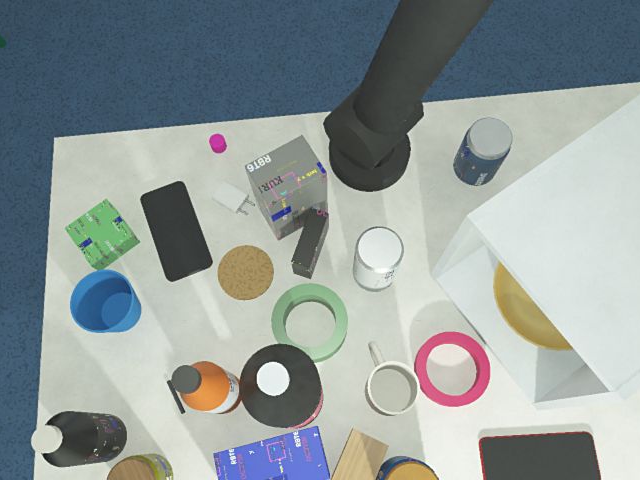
From this vantage point, how far off is the spot at (332,370)? A rough figure will do.

~857 millimeters

From this vantage point, how far off is the cup at pixel (105,303)? A rough figure will do.

~891 millimeters

From this vantage point, how far off is the bottle at pixel (281,387)? A rough figure will do.

~548 millimeters

From this vantage point, how far off is the can at pixel (377,258)? A rough figure will do.

~783 millimeters

From this vantage point, how far off is the spot at (608,114)? A rough figure will do.

~980 millimeters

From this vantage point, how far off is the spot at (403,52)? A rough figure will do.

~599 millimeters

